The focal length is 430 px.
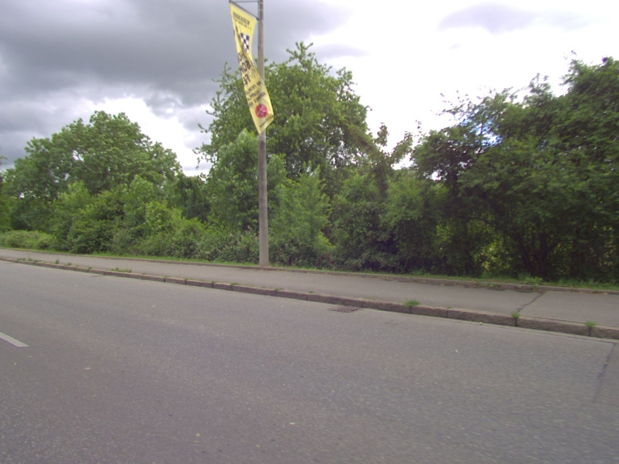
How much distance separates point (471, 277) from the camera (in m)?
10.3

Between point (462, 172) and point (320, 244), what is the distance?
5.94 meters

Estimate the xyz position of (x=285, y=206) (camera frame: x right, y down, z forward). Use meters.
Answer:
(-0.90, -0.90, 15.95)

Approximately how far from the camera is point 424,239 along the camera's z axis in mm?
12555

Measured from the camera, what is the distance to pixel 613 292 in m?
7.78

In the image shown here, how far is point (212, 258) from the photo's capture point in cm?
1663

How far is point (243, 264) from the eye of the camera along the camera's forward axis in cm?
1526

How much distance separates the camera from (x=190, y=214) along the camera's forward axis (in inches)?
1229

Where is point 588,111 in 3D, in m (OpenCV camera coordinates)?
(5.63, -2.37, 8.90)

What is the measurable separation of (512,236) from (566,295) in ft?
13.2

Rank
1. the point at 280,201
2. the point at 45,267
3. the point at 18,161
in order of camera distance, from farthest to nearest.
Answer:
the point at 18,161
the point at 45,267
the point at 280,201

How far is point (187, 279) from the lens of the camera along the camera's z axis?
11.7 metres

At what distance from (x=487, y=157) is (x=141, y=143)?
48.2 meters

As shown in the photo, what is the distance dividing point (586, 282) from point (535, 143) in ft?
11.0

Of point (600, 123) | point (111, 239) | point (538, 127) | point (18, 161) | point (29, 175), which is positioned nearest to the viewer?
point (600, 123)

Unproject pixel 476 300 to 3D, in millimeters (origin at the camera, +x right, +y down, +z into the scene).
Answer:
(2916, 1167, 7694)

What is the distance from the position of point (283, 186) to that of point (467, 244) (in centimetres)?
864

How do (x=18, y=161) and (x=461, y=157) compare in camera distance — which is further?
(x=18, y=161)

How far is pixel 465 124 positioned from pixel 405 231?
2.85 metres

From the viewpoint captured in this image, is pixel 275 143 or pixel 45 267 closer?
pixel 45 267

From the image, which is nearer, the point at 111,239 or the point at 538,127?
the point at 538,127

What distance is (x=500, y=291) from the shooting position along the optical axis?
27.6 feet

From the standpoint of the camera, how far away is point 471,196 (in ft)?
31.6
